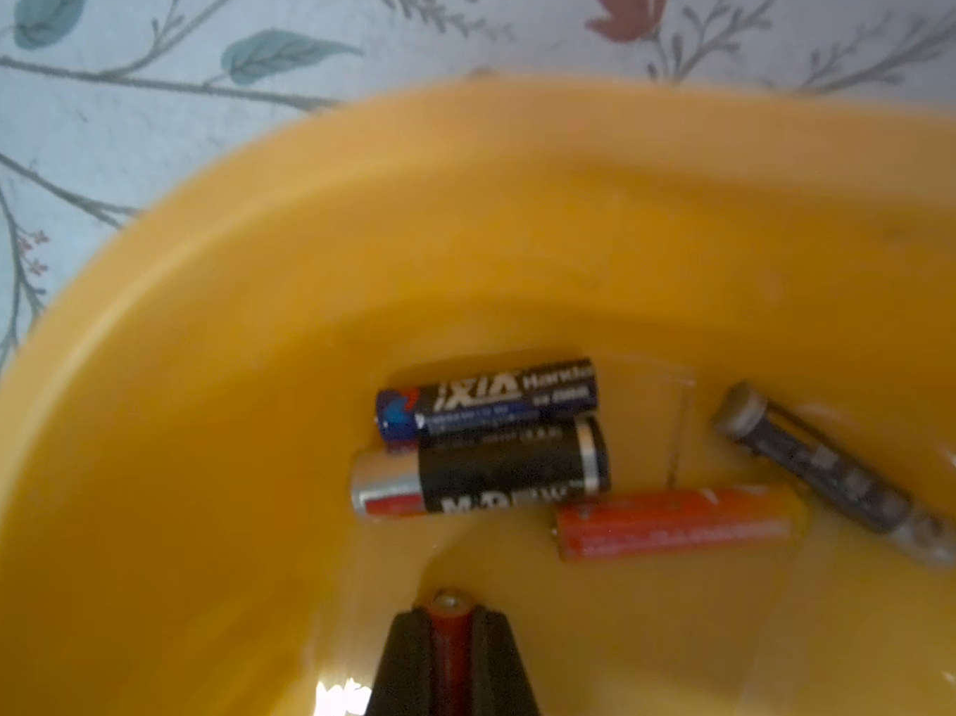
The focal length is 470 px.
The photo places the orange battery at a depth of 87 mm.
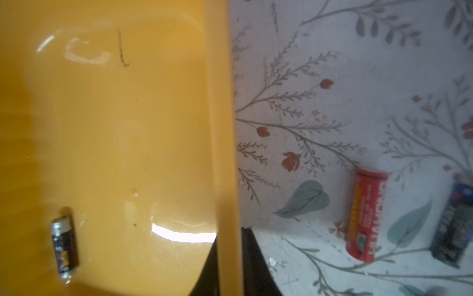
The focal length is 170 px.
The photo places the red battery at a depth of 88 mm.
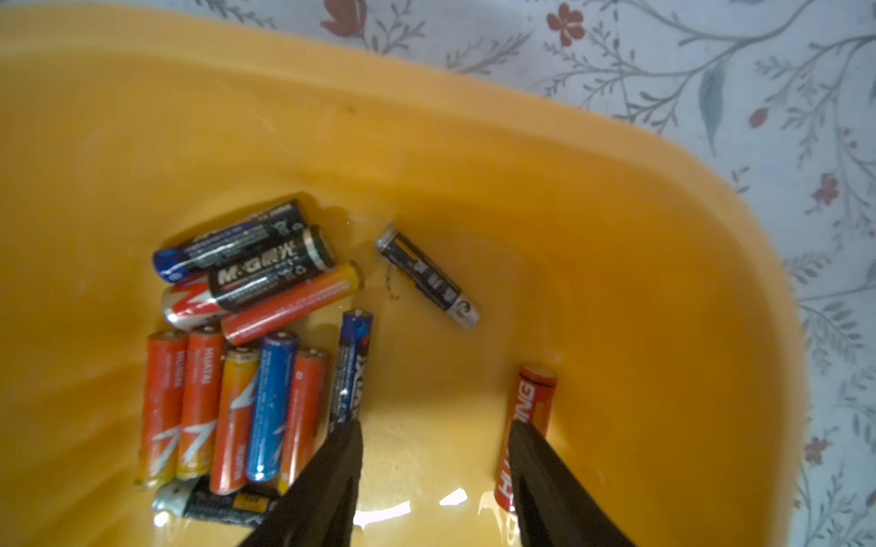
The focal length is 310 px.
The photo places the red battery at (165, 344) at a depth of 88 mm.
